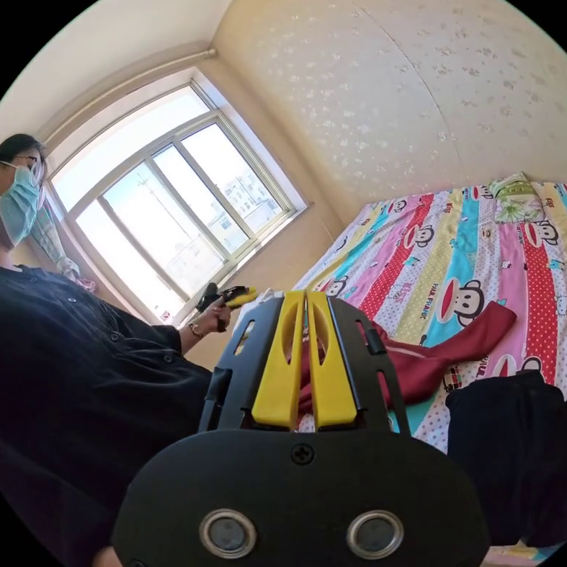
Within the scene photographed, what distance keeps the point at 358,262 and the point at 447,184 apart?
0.829 m

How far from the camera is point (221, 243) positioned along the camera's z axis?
5.131 ft

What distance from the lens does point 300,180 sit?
1.700 metres

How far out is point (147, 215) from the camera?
1.334 meters

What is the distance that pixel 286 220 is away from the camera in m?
1.746

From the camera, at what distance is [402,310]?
605 millimetres

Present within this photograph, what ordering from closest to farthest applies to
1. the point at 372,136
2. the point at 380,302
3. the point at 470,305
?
the point at 470,305
the point at 380,302
the point at 372,136

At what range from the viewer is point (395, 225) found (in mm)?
1050

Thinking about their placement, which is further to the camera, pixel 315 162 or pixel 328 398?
pixel 315 162

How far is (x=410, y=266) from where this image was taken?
2.398 feet

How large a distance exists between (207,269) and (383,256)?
1277mm

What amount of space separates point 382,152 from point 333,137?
1.346ft

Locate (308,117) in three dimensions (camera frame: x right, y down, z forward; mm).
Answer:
(169, -1344, 1309)

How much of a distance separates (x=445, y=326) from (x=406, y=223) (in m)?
0.736

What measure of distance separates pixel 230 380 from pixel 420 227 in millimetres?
1134

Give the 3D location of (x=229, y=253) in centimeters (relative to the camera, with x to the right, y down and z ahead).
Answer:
(-44.0, -24.1, 160.9)

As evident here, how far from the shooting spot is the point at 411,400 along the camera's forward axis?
14.37 inches

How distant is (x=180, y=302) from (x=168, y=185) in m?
0.925

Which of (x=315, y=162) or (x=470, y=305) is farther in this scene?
(x=315, y=162)

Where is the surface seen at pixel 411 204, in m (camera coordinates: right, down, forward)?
(0.814, -0.528, 1.096)

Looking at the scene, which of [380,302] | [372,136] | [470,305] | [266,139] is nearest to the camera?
[470,305]

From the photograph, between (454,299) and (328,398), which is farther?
(454,299)

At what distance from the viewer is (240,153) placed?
1.661 metres
